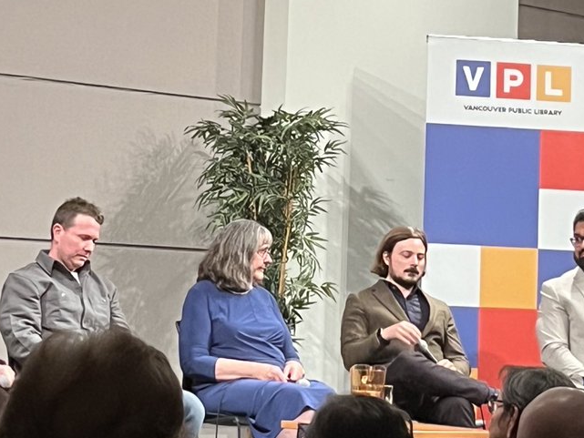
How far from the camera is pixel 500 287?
6.29 m

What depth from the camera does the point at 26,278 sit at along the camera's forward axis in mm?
4811

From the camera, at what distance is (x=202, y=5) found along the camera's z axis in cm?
632

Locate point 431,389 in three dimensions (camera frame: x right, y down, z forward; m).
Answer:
(0.62, 0.76, 5.28)

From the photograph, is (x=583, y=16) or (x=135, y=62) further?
(x=583, y=16)

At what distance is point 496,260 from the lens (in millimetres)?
6315

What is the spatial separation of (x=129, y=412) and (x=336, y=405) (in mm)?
462

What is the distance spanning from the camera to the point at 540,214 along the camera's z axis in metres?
6.43

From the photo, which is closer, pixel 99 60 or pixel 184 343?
pixel 184 343

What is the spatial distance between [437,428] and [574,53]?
274 cm

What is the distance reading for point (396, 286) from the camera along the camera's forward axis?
561 cm

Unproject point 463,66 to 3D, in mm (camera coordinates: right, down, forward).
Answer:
(909, -806, 6382)

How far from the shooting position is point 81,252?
4.95 m

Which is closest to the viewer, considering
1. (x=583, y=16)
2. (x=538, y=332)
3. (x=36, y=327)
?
(x=36, y=327)

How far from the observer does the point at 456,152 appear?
6.32 meters

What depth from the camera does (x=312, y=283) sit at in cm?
611

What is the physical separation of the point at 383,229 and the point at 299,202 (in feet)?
2.88

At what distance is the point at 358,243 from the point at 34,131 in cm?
192

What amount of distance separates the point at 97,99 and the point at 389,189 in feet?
5.84

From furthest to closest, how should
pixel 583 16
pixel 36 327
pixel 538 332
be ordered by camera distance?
pixel 583 16 → pixel 538 332 → pixel 36 327

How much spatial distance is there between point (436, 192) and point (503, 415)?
346cm

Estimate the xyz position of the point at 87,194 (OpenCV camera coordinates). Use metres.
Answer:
(-1.02, -0.12, 5.96)

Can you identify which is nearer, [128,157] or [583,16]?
[128,157]
